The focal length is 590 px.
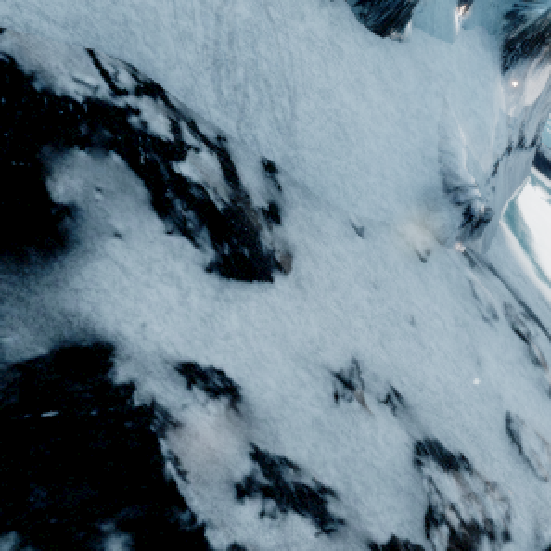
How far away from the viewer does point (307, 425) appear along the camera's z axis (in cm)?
412

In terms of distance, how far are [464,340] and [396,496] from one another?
323 cm

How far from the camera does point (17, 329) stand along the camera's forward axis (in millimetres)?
3335

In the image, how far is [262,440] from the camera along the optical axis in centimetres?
371

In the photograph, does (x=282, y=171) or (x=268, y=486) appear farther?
(x=282, y=171)

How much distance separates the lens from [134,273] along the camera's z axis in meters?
3.96

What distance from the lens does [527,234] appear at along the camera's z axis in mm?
14003

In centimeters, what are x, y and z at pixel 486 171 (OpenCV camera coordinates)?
(382, -182, 1049)

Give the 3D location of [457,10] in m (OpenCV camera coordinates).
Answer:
(3.25, -4.63, 10.61)

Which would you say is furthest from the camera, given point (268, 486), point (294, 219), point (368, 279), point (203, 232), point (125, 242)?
point (368, 279)

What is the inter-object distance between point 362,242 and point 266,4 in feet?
8.79

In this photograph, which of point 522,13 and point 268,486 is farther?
point 522,13

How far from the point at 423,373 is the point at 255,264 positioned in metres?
2.30

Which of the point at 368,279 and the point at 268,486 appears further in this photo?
the point at 368,279

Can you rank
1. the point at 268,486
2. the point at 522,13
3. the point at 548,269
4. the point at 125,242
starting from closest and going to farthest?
the point at 268,486 → the point at 125,242 → the point at 522,13 → the point at 548,269

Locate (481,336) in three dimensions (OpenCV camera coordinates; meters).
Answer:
(2.65, 0.80, 7.34)

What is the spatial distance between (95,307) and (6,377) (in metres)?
0.67

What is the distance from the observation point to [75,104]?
4228 millimetres

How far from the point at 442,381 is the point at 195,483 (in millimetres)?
3688

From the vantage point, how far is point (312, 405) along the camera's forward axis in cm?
431

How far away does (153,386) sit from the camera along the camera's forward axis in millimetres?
3461

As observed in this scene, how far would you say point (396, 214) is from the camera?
7.46 meters

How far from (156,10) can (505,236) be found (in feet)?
29.3
